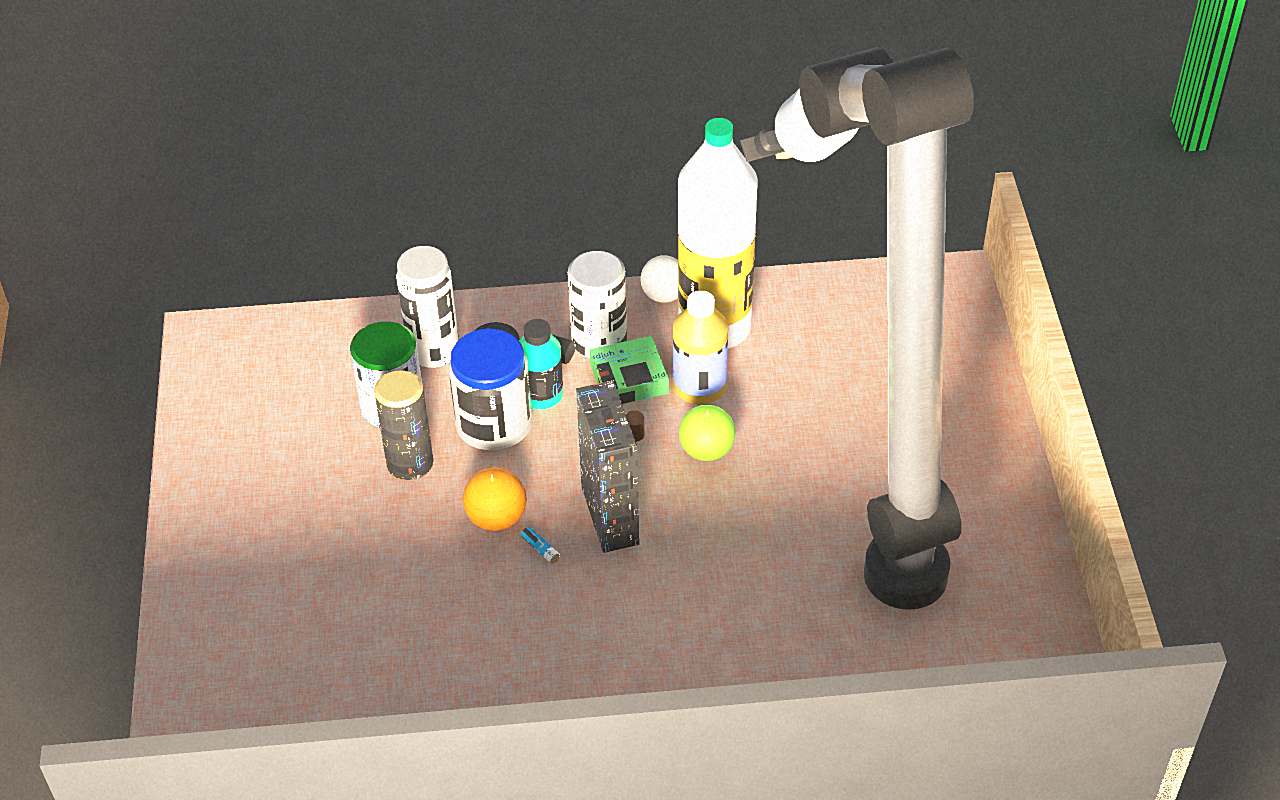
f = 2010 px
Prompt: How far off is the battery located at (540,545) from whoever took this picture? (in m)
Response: 2.18m.

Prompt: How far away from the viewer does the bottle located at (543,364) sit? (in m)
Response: 2.27m.

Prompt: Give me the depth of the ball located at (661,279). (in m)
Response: 2.40m.

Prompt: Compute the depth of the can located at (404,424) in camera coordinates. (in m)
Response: 2.19m.

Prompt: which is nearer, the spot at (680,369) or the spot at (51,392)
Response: The spot at (680,369).

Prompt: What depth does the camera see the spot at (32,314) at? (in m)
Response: 3.55m.

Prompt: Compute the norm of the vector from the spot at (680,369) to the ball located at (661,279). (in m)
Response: 0.15m.

